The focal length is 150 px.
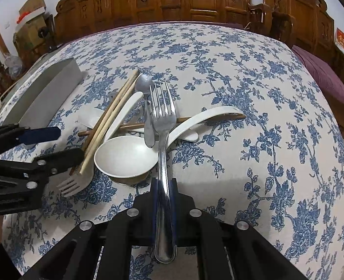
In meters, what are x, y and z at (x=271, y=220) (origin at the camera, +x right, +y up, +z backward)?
(0.096, -0.074, -0.106)

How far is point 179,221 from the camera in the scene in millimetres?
74

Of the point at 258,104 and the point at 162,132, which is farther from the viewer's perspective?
the point at 258,104

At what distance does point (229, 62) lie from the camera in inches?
10.11

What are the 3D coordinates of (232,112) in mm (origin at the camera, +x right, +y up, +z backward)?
(69, 32, -160)

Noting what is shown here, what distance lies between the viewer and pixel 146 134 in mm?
158

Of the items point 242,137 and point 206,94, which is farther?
point 206,94

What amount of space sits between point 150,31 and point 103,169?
0.503m

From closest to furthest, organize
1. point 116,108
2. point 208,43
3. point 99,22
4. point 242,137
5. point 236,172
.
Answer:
point 236,172, point 242,137, point 116,108, point 208,43, point 99,22

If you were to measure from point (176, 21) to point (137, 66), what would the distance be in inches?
39.67

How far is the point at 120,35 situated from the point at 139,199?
0.591m

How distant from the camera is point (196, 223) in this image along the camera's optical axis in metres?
0.071

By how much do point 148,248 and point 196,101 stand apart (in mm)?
180

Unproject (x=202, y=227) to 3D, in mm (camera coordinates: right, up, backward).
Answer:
(16, -43, -66)

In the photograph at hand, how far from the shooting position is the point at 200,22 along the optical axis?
0.831 metres

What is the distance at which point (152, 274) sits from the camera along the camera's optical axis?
90 millimetres

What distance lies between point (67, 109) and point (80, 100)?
29mm

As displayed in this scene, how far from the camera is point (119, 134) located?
0.174m

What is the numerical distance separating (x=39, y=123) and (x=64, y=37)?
6.256 ft

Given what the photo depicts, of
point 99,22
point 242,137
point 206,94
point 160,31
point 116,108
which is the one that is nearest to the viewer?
point 242,137

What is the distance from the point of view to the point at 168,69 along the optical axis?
248mm

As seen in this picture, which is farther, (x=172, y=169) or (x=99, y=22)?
(x=99, y=22)

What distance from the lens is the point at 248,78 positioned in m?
0.222
